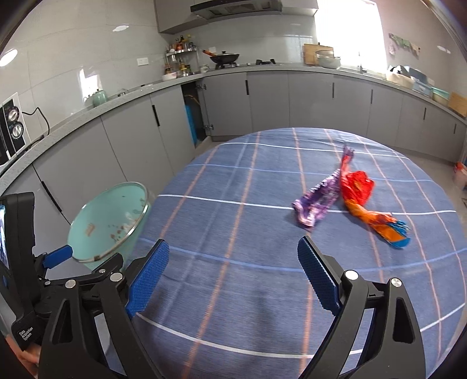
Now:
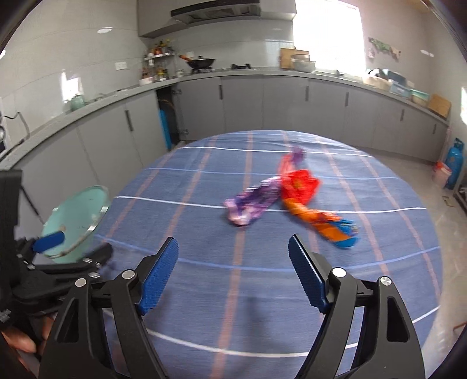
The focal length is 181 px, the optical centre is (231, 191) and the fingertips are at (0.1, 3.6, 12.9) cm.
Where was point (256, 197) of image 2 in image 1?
[318, 198]
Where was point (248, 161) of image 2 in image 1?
[299, 160]
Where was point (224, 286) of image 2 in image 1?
[299, 291]
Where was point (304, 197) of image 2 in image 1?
[361, 198]
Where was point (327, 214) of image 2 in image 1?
[385, 216]
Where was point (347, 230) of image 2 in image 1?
[401, 231]
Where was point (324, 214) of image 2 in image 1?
[383, 216]
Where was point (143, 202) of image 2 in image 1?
[194, 201]
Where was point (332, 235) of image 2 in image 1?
[389, 236]
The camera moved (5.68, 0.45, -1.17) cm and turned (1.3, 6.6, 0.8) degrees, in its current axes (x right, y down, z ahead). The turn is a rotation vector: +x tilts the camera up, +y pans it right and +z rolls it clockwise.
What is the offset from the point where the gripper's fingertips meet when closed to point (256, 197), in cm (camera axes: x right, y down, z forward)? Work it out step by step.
In image 1: (318, 198)
Lens distortion: too large to triangulate
Depth by eye ~ 25.4 cm
Right of the camera ~ 3.7 cm
Down from the camera ~ 0.8 cm
From the fingertips = (right, down, depth) - fingertips = (3.7, 0.8, 25.4) - (0.1, 3.6, 12.9) = (3.6, -2.8, 12.5) cm
Between the fingers? no
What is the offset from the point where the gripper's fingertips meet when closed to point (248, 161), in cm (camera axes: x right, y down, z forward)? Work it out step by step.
In image 1: (299, 160)
Lens distortion: too large to triangulate
Depth by eye ~ 35.4 cm
Right of the camera = (x - centre x) * depth / focal length = (248 - 231) * 35.4 / 181 = 3.3 cm
Down from the camera = (y - centre y) * depth / focal length = (161 - 191) * 35.4 / 181 = -5.9 cm
From the fingertips = (right, down, depth) - fingertips = (3.3, -5.9, 35.4) - (0.1, 3.6, 12.9) = (3.2, -9.5, 22.5) cm
Between the fingers? no
